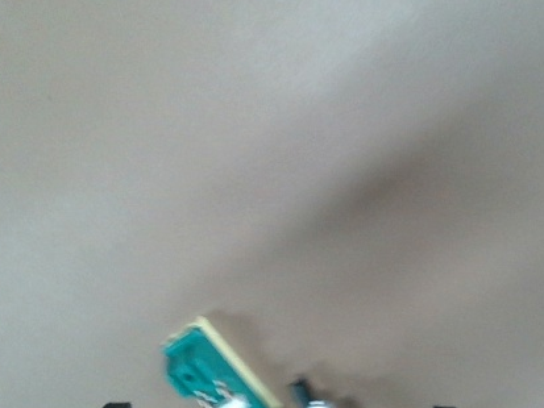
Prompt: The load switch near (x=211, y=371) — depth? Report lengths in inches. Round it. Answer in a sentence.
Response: Along the camera's viewing axis, the load switch near (x=211, y=371) is 17in out.

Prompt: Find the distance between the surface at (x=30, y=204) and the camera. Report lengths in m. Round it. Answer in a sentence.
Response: The camera sees the surface at (x=30, y=204) at a depth of 0.48m.

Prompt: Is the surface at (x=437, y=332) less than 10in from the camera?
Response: no

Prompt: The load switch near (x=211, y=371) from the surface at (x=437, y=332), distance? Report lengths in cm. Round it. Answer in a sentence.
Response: The load switch near (x=211, y=371) and the surface at (x=437, y=332) are 20cm apart.

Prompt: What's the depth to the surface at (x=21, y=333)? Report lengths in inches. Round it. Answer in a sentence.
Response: The z-distance from the camera to the surface at (x=21, y=333) is 21in.

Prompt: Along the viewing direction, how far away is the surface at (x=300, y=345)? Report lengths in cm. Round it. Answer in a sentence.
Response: The depth of the surface at (x=300, y=345) is 47cm.

